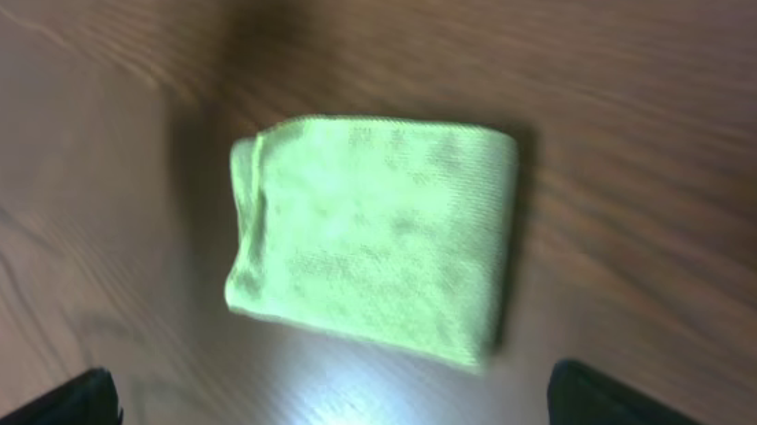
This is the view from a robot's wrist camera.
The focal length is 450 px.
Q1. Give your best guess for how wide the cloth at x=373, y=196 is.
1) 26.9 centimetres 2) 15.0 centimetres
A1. 2

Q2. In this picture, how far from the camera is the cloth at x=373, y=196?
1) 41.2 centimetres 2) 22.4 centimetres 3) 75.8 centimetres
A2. 2

